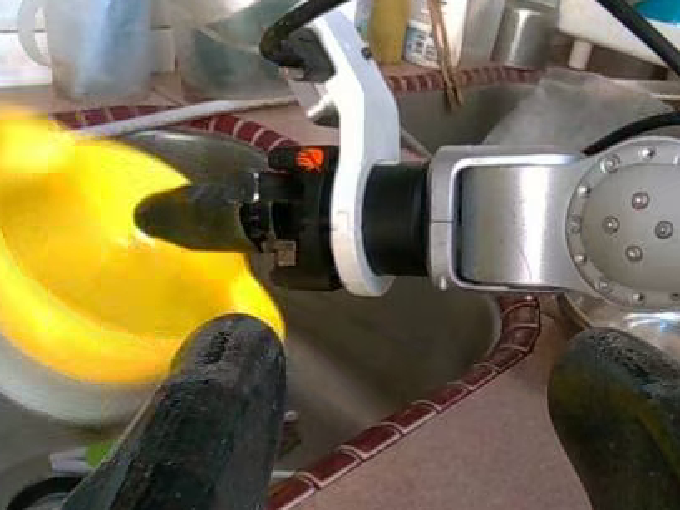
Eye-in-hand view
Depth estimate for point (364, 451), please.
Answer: I'd estimate 21.3 centimeters.
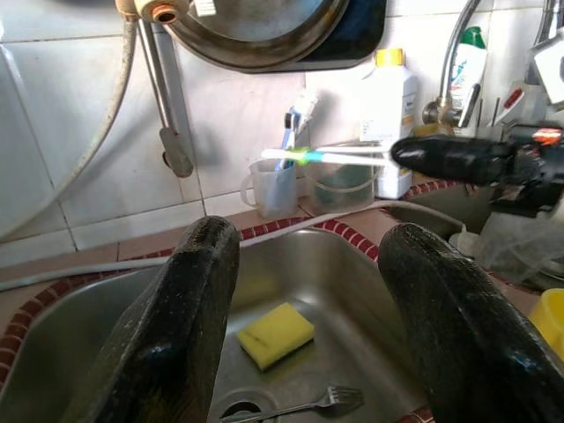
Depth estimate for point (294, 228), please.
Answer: I'd estimate 51.5 centimeters.
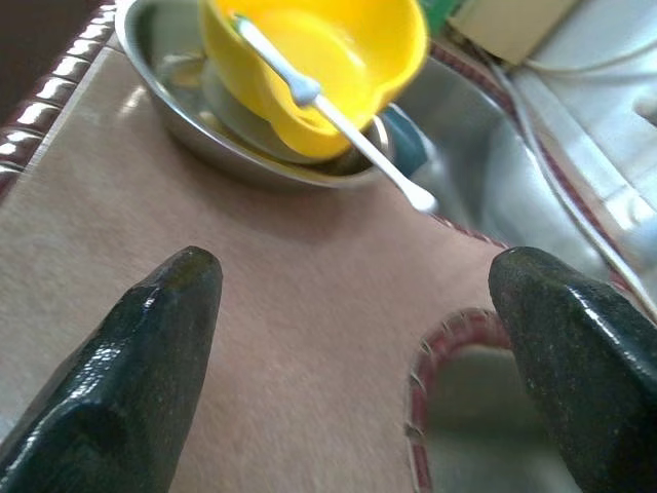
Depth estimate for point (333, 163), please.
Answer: I'd estimate 20.2 centimeters.
